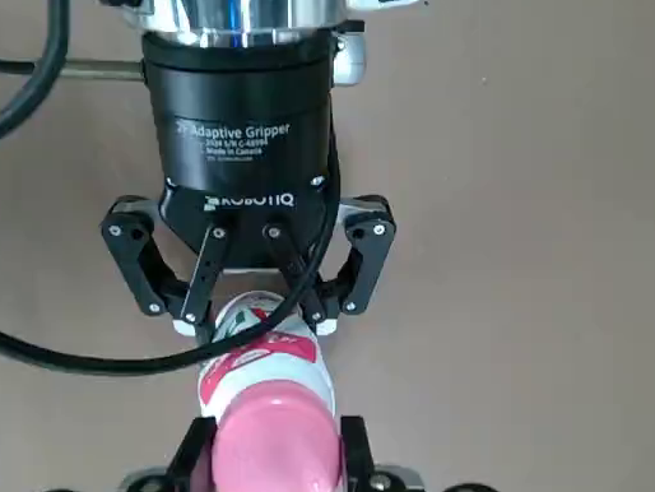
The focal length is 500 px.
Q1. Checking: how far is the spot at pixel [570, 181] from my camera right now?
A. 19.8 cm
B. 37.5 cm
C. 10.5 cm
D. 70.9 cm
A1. B

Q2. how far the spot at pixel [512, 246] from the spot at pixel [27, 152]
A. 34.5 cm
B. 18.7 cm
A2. A

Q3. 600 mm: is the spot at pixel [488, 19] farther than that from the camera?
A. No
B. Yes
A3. A

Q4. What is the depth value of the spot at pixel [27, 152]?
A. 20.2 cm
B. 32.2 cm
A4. B

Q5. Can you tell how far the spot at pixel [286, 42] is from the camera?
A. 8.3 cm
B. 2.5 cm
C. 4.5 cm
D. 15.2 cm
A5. D

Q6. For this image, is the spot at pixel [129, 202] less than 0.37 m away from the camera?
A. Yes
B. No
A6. A

